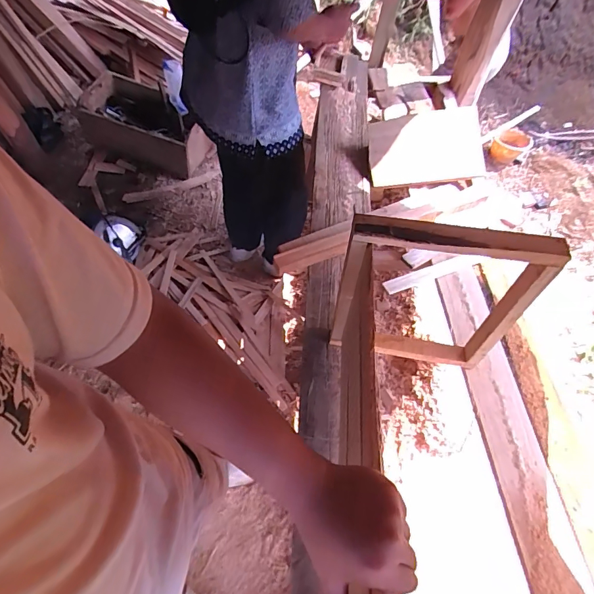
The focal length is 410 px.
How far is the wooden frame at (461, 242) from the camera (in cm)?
69.5
